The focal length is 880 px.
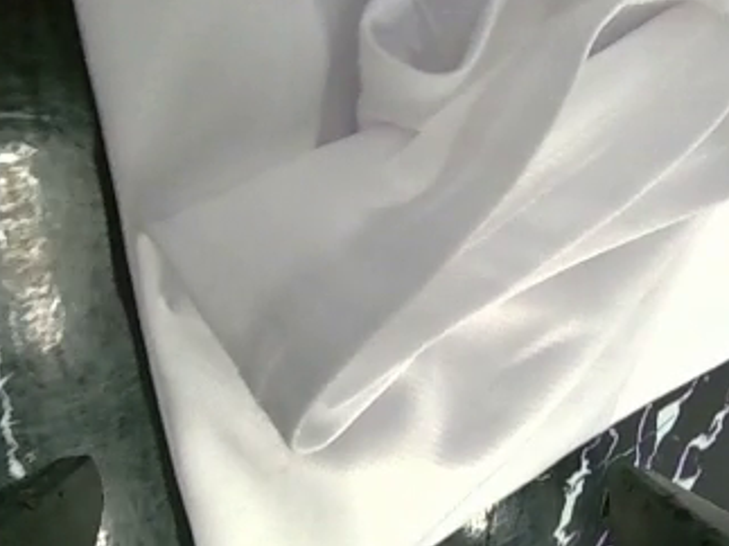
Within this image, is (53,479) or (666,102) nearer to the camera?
(53,479)

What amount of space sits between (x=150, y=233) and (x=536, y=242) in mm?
79

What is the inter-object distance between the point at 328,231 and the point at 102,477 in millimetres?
85

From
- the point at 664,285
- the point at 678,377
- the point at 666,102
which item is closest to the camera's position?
the point at 666,102

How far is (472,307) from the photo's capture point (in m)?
0.180

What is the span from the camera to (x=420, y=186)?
17.3cm

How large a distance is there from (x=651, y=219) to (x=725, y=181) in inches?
0.83

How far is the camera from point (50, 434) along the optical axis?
7.50 inches

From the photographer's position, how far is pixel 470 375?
0.697 feet

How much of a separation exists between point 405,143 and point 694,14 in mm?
62

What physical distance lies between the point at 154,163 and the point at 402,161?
0.047 m

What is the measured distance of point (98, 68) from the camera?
155mm

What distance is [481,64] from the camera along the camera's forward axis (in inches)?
6.73

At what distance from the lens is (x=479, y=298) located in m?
0.182

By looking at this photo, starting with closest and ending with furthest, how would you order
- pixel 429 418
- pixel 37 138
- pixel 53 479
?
pixel 53 479 < pixel 37 138 < pixel 429 418

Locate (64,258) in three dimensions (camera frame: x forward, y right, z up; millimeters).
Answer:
(173, -59, 3)

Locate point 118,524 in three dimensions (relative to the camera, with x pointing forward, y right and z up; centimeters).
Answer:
(21.3, -6.1, -6.2)

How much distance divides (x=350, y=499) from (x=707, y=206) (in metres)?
0.112

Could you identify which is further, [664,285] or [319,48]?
[664,285]

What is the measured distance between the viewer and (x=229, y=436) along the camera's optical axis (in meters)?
0.198

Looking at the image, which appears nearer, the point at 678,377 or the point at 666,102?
the point at 666,102

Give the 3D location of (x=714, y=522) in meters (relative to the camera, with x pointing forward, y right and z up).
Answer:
(0.109, 0.044, -0.032)

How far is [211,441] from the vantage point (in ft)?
0.645
